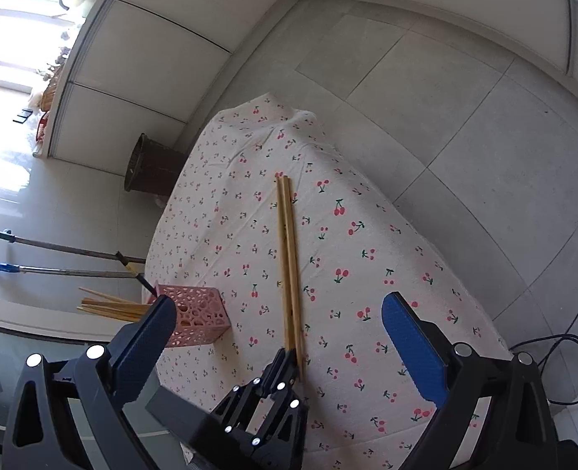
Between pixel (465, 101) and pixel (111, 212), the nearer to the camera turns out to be pixel (465, 101).
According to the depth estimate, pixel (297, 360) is 25.1 cm from the camera.
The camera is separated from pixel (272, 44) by 88.1 cm.
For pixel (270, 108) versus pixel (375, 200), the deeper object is pixel (270, 108).
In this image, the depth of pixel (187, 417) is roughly 13.2 cm.
